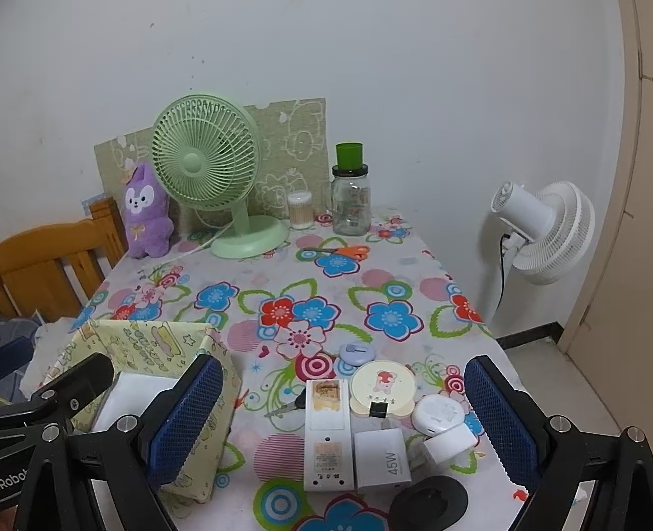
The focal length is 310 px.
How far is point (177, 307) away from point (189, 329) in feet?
0.71

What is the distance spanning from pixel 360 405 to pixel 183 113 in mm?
501

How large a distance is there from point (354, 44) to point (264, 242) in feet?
1.61

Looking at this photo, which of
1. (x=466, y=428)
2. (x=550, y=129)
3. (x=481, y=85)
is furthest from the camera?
(x=550, y=129)

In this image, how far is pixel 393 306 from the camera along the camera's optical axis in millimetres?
446

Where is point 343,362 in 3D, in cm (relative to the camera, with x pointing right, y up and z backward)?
(2.0, -11.8, -36.4)

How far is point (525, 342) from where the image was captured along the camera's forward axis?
1209mm

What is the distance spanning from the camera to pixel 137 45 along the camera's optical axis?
0.48m

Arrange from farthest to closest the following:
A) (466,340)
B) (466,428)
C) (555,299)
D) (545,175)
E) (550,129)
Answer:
(555,299) → (545,175) → (550,129) → (466,340) → (466,428)

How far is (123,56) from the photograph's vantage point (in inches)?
19.26

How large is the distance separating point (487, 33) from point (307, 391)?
88.1cm

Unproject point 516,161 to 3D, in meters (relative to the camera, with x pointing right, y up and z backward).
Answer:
(0.548, 0.307, -0.737)

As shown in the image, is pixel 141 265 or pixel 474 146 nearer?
pixel 141 265

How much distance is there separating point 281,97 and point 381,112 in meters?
0.23

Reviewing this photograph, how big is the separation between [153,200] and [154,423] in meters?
0.67

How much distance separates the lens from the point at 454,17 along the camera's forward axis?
0.52 meters

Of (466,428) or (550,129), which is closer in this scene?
(466,428)

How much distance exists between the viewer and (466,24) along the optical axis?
53.3cm

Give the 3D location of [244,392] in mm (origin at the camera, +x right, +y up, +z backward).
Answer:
(-98, -149, -332)

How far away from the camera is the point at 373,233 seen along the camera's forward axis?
65.2 cm

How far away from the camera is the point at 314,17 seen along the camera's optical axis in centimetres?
52.0

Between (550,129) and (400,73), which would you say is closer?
(400,73)

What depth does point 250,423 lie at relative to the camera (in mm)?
297
